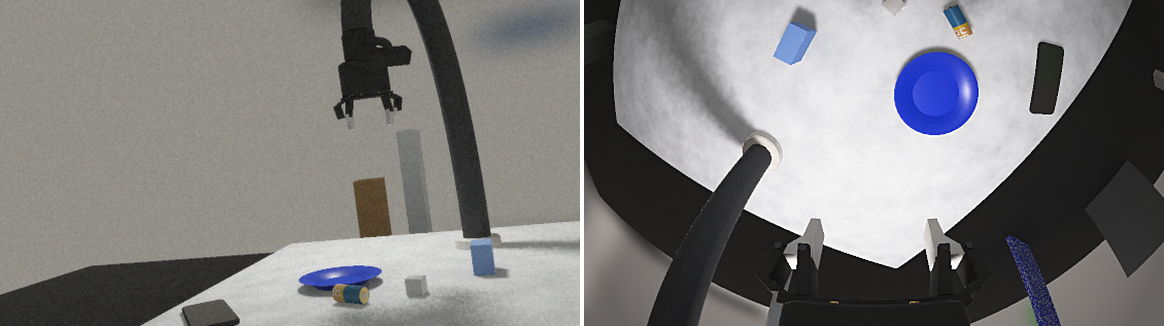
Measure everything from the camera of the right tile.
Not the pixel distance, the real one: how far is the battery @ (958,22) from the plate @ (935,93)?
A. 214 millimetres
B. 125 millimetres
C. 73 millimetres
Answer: B
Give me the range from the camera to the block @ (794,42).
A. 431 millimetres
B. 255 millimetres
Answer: B
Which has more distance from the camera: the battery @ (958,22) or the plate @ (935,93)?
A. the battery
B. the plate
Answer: B
